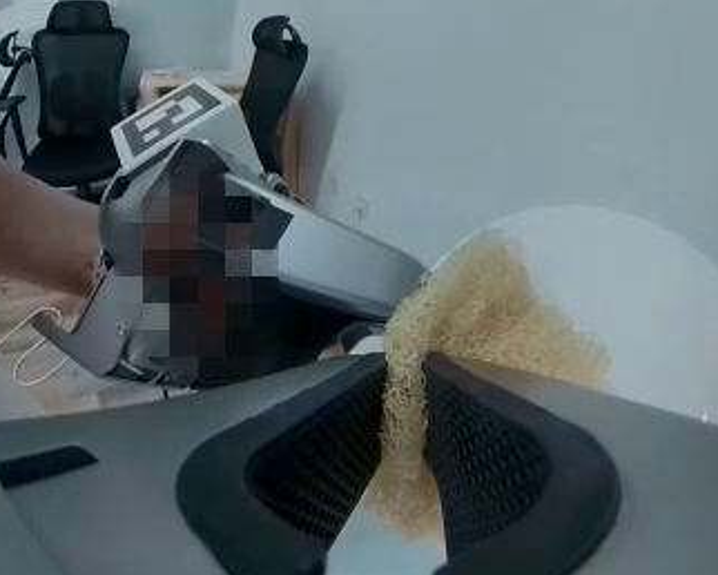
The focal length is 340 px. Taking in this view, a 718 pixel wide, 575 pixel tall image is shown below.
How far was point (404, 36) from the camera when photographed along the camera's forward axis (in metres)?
0.947

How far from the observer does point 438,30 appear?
832 millimetres

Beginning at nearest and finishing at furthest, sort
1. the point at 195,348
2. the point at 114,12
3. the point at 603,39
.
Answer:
the point at 195,348
the point at 603,39
the point at 114,12

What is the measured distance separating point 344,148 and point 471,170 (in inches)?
28.31

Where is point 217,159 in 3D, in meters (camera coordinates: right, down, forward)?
(-0.063, -0.052, 0.135)

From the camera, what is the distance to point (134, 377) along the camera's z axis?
143 mm

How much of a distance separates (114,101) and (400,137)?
1.393m

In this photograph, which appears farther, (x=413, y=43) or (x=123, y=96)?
(x=123, y=96)

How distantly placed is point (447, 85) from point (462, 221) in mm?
443

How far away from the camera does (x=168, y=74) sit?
4.224ft

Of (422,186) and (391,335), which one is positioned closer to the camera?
(391,335)

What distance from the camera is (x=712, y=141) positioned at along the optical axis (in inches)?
15.92

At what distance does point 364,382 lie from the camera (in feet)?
0.338

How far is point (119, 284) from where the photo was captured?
0.136m

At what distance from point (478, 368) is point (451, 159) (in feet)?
3.299

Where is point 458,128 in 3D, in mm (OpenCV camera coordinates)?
(301, -479, 915)

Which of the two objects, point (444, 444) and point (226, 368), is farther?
point (226, 368)

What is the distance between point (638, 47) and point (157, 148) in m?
0.858

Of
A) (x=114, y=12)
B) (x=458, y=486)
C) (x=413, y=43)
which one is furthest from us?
(x=114, y=12)

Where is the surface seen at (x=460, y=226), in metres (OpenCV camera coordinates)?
(0.326, -0.189, 1.041)

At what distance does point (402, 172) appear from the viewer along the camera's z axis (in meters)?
1.186

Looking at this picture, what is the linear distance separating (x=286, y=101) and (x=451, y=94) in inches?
28.38

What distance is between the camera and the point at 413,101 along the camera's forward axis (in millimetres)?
1023
